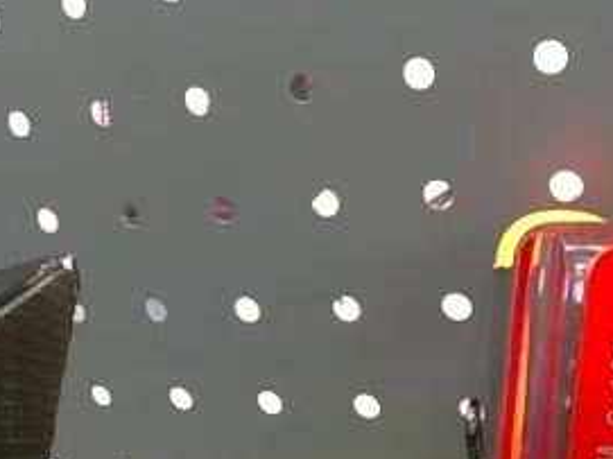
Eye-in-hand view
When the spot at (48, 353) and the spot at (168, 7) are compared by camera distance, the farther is the spot at (168, 7).
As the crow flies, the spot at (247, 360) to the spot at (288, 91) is 6.4 cm.
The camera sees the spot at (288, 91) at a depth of 18.2 cm.
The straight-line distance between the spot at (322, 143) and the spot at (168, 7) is 4.3 cm.
